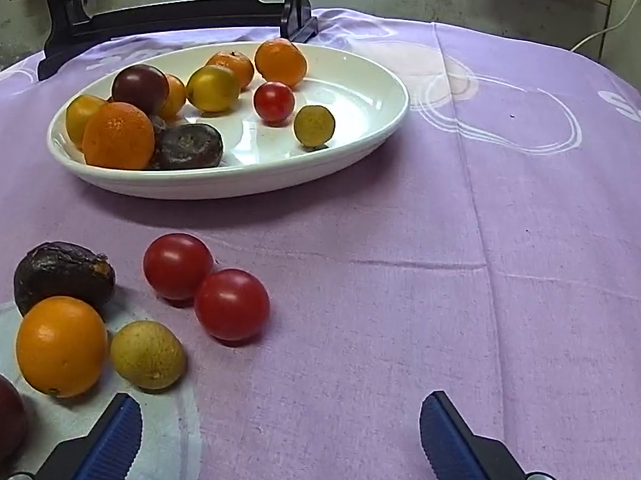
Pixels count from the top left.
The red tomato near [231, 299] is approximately 2.9 centimetres in width.
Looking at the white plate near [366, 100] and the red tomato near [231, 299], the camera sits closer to the red tomato.
